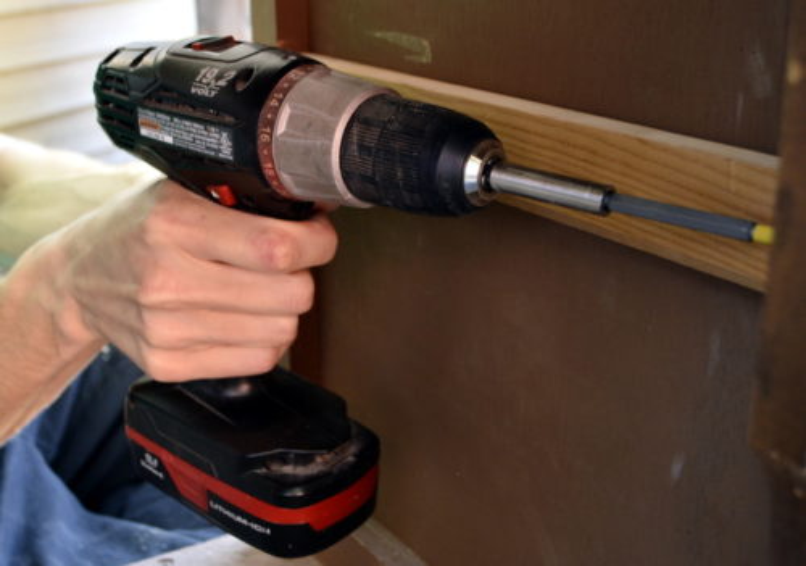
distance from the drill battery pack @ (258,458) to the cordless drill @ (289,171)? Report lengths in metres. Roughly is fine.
~0.17 metres

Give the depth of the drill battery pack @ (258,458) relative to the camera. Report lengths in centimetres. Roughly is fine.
~76 centimetres

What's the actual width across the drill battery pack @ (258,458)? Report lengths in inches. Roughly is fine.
~4 inches

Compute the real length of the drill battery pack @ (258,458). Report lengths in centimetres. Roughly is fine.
~14 centimetres

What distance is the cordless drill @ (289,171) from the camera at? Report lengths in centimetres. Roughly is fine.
~67 centimetres

